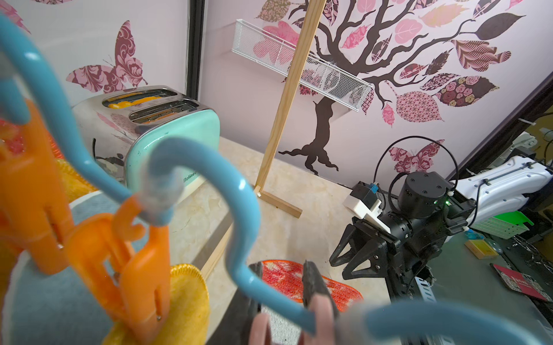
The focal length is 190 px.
The lateral move that lines the hand up with the red mottled insole seen at [283, 272] is 0.010 m to the right.
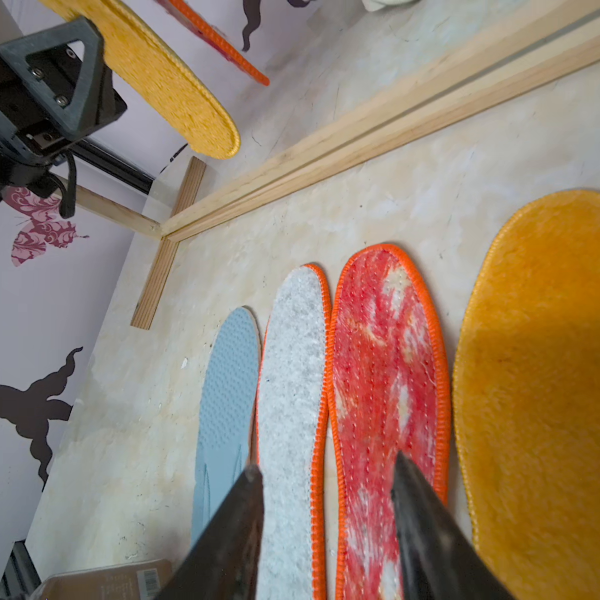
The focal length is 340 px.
The lateral move that lines the hand up with the felt insole seen at [580, 398] is 0.092 m to the right.
